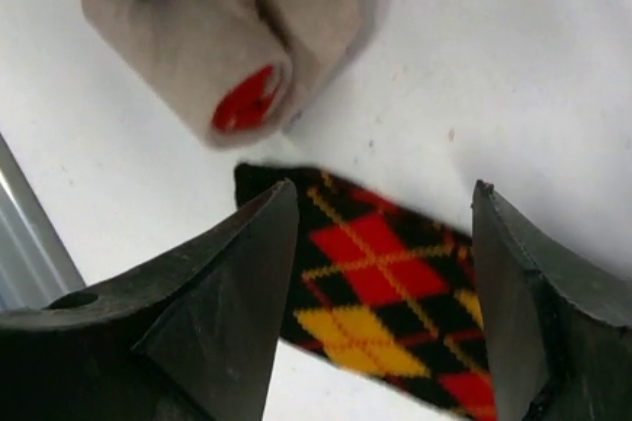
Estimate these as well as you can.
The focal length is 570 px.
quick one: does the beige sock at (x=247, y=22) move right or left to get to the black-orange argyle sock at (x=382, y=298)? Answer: right
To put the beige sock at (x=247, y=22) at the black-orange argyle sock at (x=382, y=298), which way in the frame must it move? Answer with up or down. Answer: down
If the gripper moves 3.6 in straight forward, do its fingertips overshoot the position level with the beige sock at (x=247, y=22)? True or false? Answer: true
